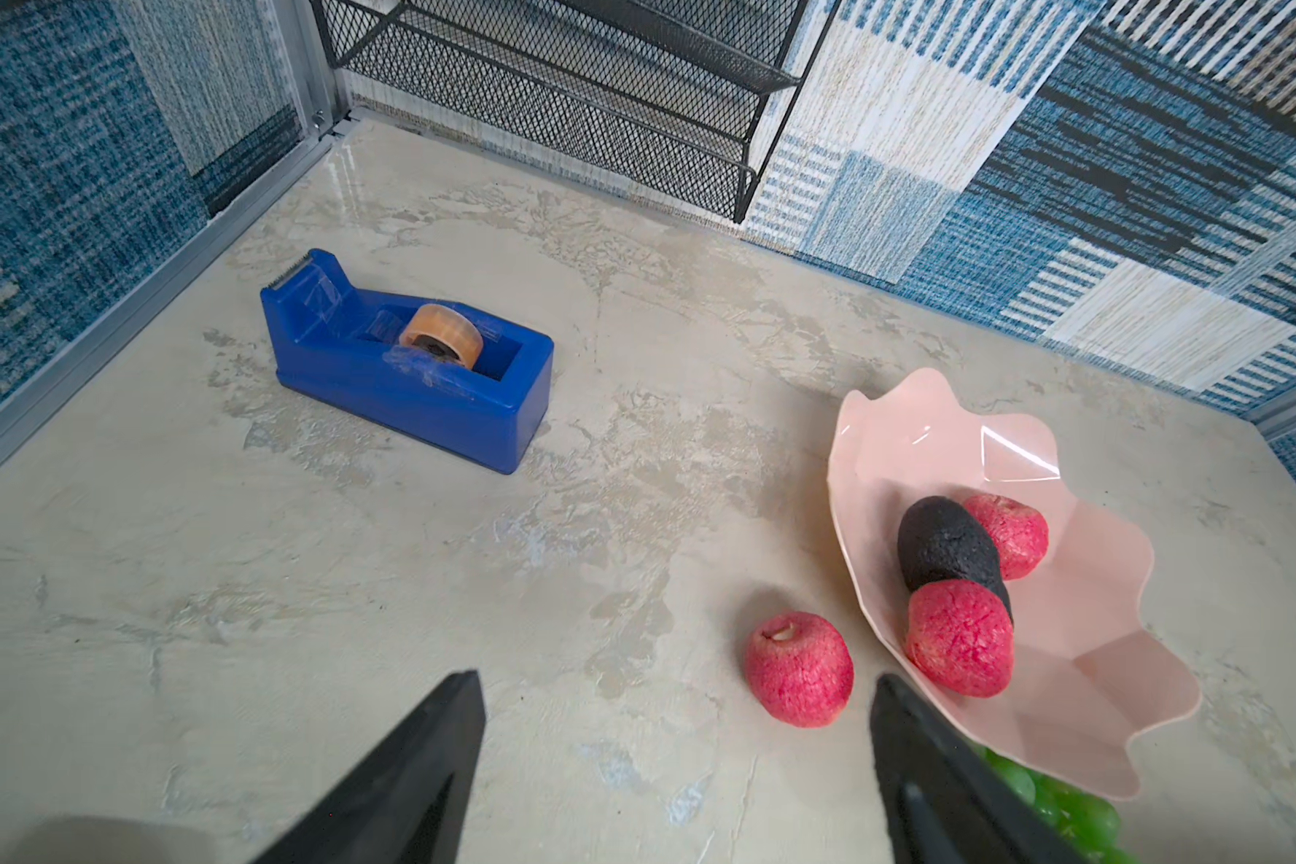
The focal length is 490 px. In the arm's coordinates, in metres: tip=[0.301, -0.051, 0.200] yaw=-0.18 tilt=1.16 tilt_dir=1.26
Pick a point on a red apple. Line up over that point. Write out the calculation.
Red apple: at (799, 669)
Spot straight below the gripper: (558, 789)
Gap right in the picture: about 0.106 m
Gap up in the picture: about 0.043 m
Picture right, in the arm's axes = (cos(yaw), sin(yaw)) = (cos(-0.18), sin(-0.18)) = (0.984, -0.179)
Picture up, in the arm's axes = (-sin(yaw), cos(yaw)) = (0.179, 0.984)
Move = gap right * picture right + gap up * picture up = 0.106 * (0.984, -0.179) + 0.043 * (0.179, 0.984) = (0.112, 0.023) m
Goal = tip + move = (0.301, -0.051) + (0.112, 0.023) = (0.413, -0.028) m
Length of the move = sqrt(0.112^2 + 0.023^2) = 0.114 m
Lined up already (within 0.02 m)? 0.114 >= 0.02, so no
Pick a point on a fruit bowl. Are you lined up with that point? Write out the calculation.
Fruit bowl: at (1101, 682)
Spot straight below the gripper: (558, 789)
Gap right in the picture: about 0.320 m
Gap up in the picture: about 0.050 m
Picture right, in the arm's axes = (cos(yaw), sin(yaw)) = (cos(-0.18), sin(-0.18)) = (0.984, -0.179)
Picture up, in the arm's axes = (-sin(yaw), cos(yaw)) = (0.179, 0.984)
Move = gap right * picture right + gap up * picture up = 0.320 * (0.984, -0.179) + 0.050 * (0.179, 0.984) = (0.324, -0.008) m
Goal = tip + move = (0.301, -0.051) + (0.324, -0.008) = (0.625, -0.059) m
Length of the move = sqrt(0.324^2 + (-0.008)^2) = 0.324 m
Lined up (within 0.02 m)? 0.324 >= 0.02, so no
